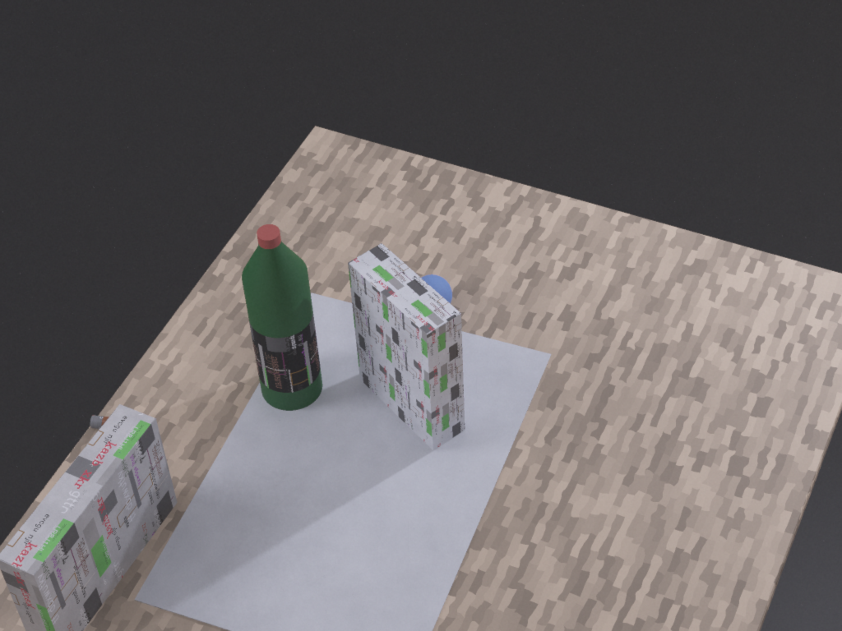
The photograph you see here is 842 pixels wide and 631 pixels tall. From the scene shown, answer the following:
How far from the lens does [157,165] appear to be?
3.824 metres

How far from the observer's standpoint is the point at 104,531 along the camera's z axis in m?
2.039

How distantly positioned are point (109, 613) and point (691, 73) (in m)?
2.371

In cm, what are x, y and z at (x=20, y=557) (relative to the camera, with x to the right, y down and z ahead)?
(-47.4, 28.7, 193.1)

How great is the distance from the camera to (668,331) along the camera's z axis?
7.791 feet

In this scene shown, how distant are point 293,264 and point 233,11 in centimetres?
222.5

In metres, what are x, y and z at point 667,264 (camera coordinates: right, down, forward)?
(0.373, -0.077, 2.465)

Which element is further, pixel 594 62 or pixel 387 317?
pixel 594 62

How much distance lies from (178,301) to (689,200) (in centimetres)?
116.2

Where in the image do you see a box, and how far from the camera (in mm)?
(408, 345), 2129 mm

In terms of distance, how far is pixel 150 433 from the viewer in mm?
2066

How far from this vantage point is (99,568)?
2.059 m

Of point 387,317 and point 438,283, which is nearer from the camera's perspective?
point 387,317

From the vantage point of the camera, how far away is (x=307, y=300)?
217.4 cm

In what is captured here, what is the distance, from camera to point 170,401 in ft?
7.621

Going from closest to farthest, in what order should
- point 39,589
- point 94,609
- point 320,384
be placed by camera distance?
point 39,589
point 94,609
point 320,384

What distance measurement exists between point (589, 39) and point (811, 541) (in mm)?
1551

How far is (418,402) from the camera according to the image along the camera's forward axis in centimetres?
219.8
